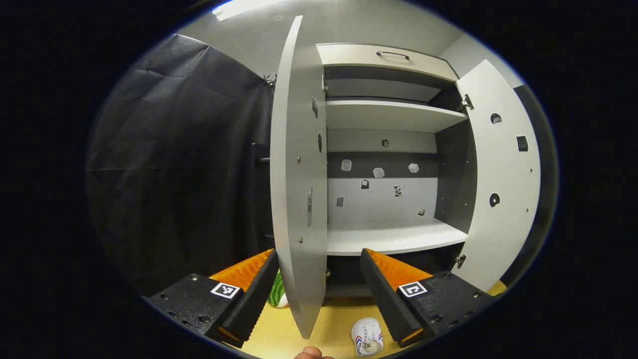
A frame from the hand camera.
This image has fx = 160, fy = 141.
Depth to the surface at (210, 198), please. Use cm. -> 50.8 centimetres
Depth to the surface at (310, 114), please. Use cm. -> 20.5 centimetres
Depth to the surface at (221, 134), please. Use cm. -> 55.7 centimetres
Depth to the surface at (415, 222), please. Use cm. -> 53.0 centimetres
